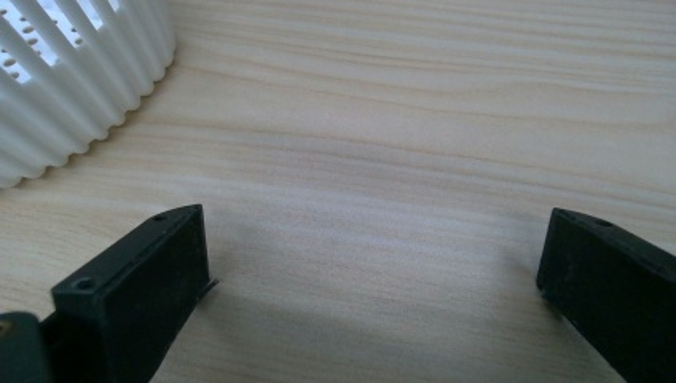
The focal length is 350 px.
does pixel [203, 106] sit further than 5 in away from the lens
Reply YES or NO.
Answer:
YES
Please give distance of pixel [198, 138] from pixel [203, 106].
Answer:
0.7 in
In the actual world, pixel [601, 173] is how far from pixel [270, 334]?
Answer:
5.9 in
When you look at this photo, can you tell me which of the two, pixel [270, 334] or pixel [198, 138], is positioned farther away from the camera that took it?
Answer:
pixel [198, 138]
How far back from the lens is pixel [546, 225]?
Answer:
5.4 in
